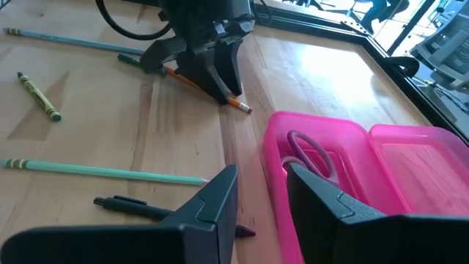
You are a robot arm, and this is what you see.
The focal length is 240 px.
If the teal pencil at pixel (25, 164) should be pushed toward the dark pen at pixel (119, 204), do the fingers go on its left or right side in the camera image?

left

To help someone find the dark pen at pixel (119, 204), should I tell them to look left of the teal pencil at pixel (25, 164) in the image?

no

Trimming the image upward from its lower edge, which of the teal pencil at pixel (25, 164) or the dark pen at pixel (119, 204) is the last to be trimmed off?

the teal pencil

